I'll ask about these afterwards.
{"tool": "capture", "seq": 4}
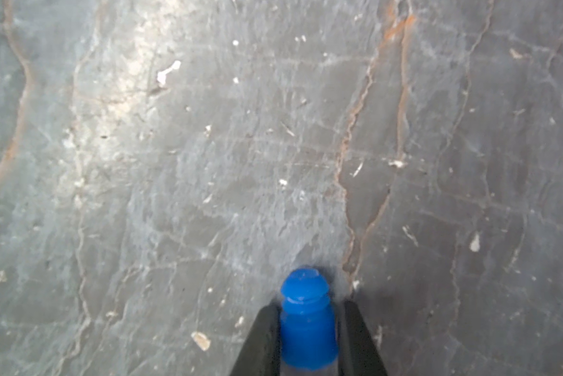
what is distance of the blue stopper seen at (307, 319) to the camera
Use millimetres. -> 91mm from the camera.
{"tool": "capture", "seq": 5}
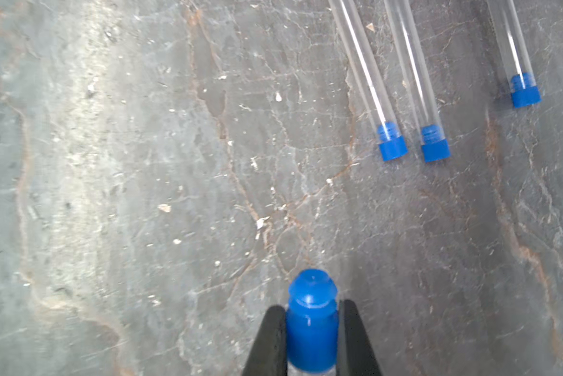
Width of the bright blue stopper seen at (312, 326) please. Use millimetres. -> Best guess: 14mm.
